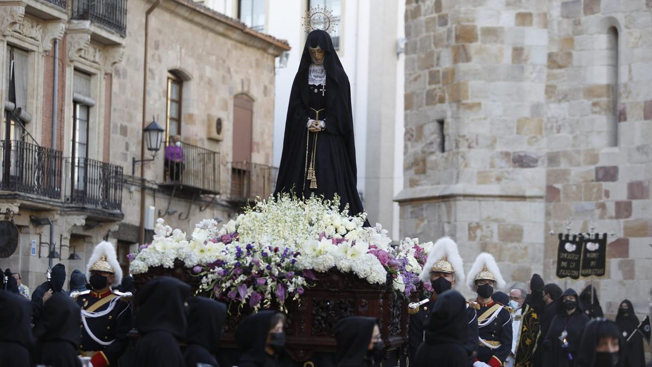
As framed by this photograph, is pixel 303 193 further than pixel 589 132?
No

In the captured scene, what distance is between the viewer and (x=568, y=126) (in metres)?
20.7

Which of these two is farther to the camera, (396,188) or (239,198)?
(396,188)

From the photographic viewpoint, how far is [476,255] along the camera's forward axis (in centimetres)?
2053

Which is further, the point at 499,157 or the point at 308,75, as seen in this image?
the point at 499,157

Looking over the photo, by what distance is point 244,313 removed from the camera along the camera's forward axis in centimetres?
995

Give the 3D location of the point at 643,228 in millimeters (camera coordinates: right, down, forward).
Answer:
(4711, 669, 19875)

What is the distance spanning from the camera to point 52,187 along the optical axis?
2444 cm

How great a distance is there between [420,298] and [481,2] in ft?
33.7

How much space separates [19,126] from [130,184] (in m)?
3.90

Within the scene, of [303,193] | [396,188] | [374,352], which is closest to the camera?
[374,352]

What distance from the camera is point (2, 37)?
2362 cm

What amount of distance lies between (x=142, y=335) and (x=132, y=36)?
20216 mm

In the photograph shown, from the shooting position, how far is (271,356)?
26.8 feet

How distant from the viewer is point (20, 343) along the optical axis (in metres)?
8.60

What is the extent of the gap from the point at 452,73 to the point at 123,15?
338 inches

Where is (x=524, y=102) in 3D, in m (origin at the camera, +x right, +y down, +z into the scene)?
(3.10, -1.26, 20.89)

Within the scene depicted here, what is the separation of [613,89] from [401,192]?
393 cm

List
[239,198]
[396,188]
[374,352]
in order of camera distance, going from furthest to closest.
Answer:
[396,188], [239,198], [374,352]

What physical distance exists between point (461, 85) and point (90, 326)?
11.5 m

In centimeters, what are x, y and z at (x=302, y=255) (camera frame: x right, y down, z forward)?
(-17, 53, 984)

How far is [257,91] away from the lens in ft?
109

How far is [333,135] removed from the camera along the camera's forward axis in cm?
1125
